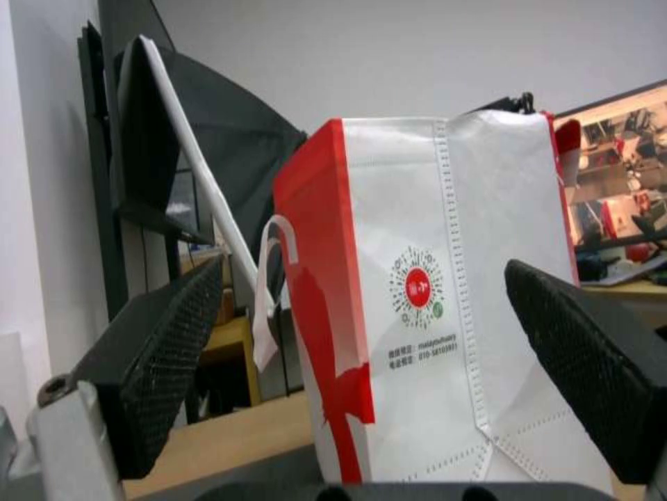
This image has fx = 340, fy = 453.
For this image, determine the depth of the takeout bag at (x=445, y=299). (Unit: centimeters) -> 25.6
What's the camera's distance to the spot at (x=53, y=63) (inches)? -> 34.6
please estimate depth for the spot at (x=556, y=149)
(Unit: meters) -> 0.303
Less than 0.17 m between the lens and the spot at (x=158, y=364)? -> Yes.
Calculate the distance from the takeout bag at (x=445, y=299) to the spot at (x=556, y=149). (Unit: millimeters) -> 158
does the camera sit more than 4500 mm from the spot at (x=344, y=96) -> No.
